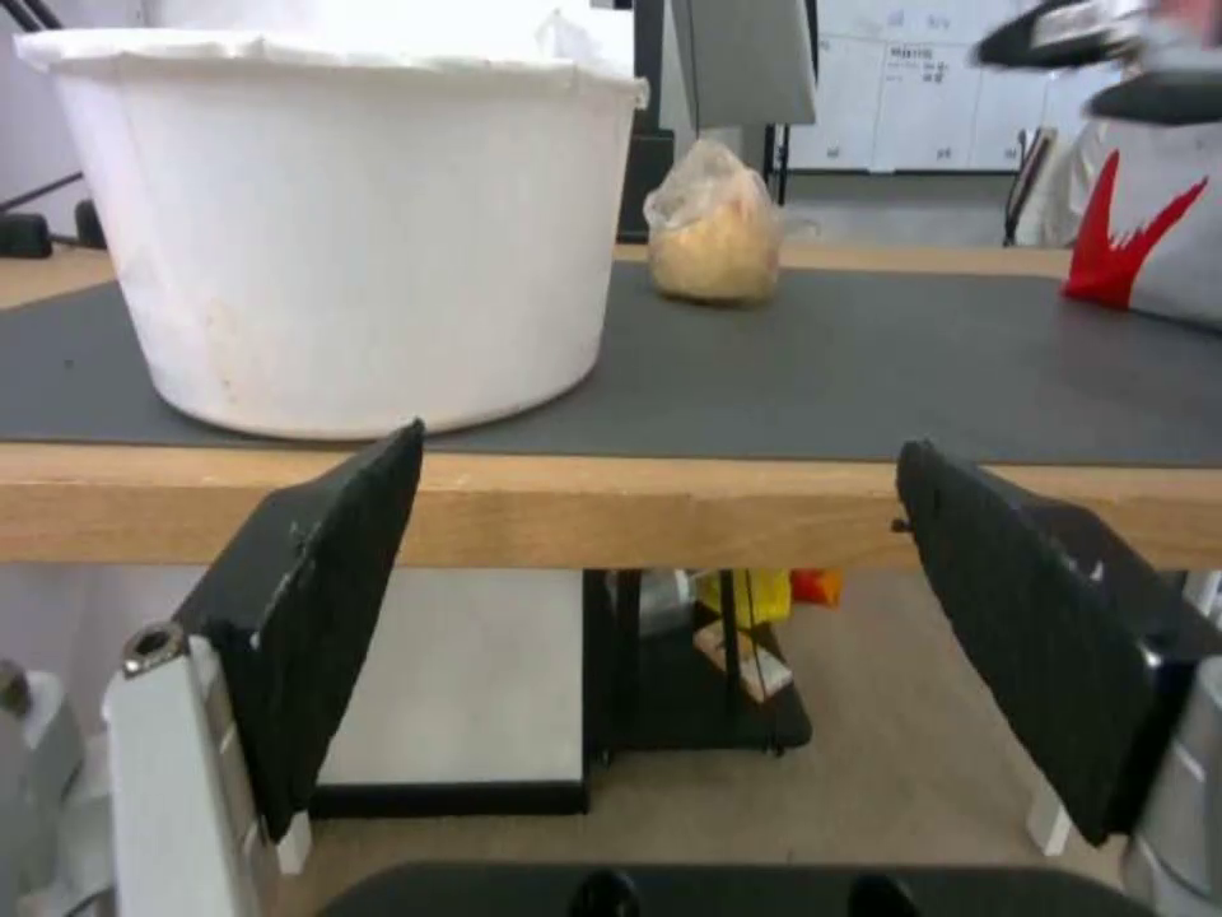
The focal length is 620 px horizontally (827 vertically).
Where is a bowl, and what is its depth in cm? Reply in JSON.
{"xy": [345, 228], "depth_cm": 18.3}
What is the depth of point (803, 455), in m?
0.22
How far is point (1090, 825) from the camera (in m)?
0.08
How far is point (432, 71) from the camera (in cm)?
17.1
